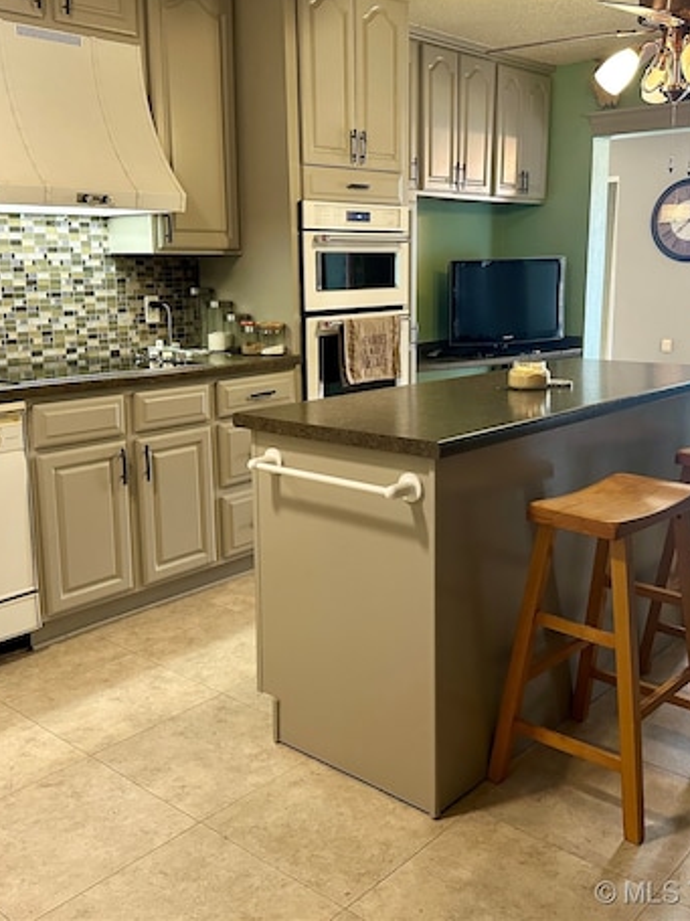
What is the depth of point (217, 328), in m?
4.18
